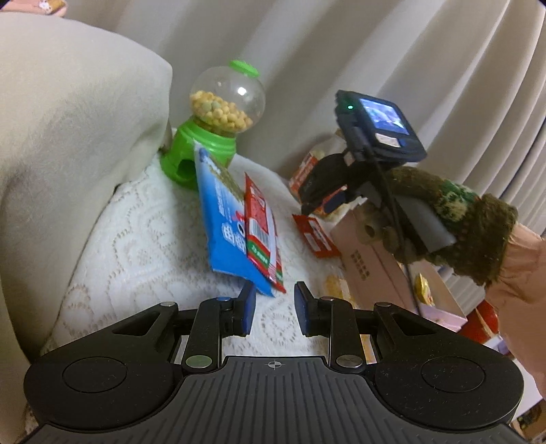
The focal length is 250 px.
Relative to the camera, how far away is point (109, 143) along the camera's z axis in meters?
0.115

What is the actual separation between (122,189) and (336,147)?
0.332 metres

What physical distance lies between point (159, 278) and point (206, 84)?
189mm

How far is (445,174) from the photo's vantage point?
1.635ft

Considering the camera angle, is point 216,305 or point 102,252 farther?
point 102,252

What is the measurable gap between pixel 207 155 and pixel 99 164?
0.377ft

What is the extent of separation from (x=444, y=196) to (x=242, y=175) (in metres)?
0.276

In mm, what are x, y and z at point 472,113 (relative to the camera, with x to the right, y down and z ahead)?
(467, -261, 421)

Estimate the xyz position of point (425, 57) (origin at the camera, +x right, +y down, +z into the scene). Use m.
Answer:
(0.305, -0.334, 0.362)

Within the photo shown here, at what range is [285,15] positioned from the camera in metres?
0.300

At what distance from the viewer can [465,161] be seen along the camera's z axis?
18.03 inches

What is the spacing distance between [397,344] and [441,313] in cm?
26.1

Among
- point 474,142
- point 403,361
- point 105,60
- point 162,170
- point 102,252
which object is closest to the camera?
point 403,361

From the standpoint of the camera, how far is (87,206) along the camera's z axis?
0.400ft

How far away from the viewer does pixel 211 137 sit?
0.254m

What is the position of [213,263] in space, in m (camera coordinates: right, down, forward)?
(-0.038, 0.024, 0.158)

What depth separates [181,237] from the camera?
20.9cm

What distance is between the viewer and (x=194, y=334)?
0.072 metres

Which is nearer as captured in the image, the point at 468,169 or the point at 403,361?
the point at 403,361

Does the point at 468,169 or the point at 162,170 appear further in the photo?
the point at 468,169

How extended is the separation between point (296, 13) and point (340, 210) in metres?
0.343

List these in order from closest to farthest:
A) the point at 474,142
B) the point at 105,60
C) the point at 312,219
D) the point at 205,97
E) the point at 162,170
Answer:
the point at 105,60 → the point at 205,97 → the point at 162,170 → the point at 312,219 → the point at 474,142

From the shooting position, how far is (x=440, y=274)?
64.1 cm
